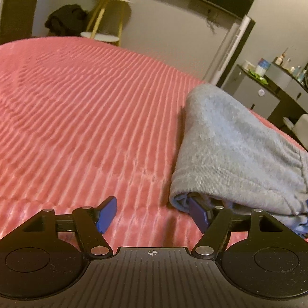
Q: Looking at this photo, what's the depth of the gold-legged side table @ column 101, row 35?
a. 305.6 cm
b. 1325.6 cm
c. 146.7 cm
d. 636.5 cm
A: c
Q: Tell me how far into the scene the point at column 245, row 205 sits, measured from the camera.
a. 17.4 cm
b. 9.4 cm
A: a
Q: Am I right that the point at column 127, row 186 is closer to the camera than the grey pants @ column 233, row 151, or not?
a. Yes
b. No
A: a
Q: Figure out whether the point at column 280, row 59 or the pink ribbed bedspread @ column 68, row 106 is nearer the camera.
a. the point at column 280, row 59
b. the pink ribbed bedspread @ column 68, row 106
A: b
Q: If you measured straight from the gold-legged side table @ column 101, row 35 to the point at column 245, row 205 with a ruler, what would you get?
a. 101.4 cm
b. 192.4 cm
c. 53.5 cm
A: b
Q: How far is it from the point at column 236, row 51 over to the pink ribbed bedspread @ column 68, row 106?
a. 157.9 cm
b. 395.8 cm
c. 250.0 cm
A: a
Q: Depth of the point at column 291, row 216 from the viewer?
a. 19.1 cm
b. 7.8 cm
c. 12.2 cm
d. 29.9 cm
A: a
Q: Please tell me the depth of the point at column 184, row 201 as seen from the camera.
a. 37.6 cm
b. 12.5 cm
c. 18.0 cm
d. 26.0 cm
A: c
